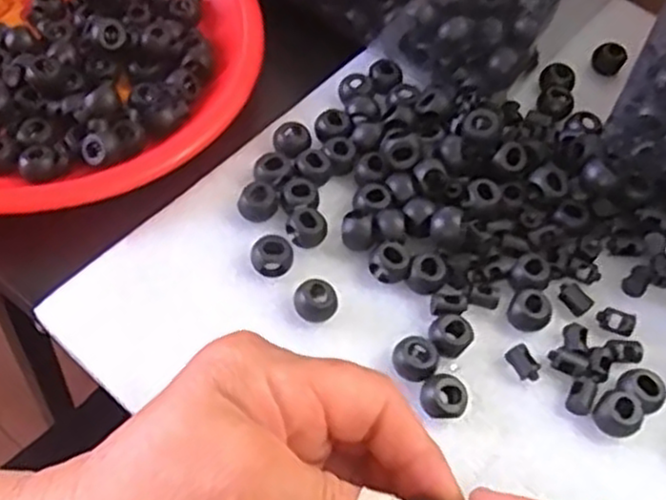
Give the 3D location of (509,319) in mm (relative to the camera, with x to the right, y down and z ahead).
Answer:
(74, 29, 322)

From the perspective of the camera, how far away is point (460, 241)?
33.1cm

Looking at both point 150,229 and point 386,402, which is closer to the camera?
point 386,402

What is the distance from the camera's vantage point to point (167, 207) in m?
0.329

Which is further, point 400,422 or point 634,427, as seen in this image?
point 634,427

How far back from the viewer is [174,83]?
1.176ft

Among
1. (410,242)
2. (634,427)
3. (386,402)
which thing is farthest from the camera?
(410,242)

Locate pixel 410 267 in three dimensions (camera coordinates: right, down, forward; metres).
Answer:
(0.032, 0.007, 0.320)

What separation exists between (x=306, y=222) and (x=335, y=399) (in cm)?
11.6

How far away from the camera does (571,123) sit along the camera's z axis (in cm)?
38.6

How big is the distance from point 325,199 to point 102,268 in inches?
4.14

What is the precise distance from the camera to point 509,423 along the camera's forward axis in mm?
301

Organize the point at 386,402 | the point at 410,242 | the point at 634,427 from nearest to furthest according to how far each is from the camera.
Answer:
the point at 386,402, the point at 634,427, the point at 410,242

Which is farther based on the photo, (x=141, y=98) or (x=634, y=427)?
(x=141, y=98)

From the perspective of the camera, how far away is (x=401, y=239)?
13.10 inches

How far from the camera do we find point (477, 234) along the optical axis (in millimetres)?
328

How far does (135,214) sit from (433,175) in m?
0.132

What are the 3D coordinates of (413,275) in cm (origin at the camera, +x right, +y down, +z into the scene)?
(3.4, 1.1, 32.1)

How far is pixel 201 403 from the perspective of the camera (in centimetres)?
20.6

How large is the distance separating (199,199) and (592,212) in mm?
177

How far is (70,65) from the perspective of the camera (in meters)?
0.356

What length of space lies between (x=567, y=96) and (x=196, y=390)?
271 mm

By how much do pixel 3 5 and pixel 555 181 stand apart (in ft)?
0.976
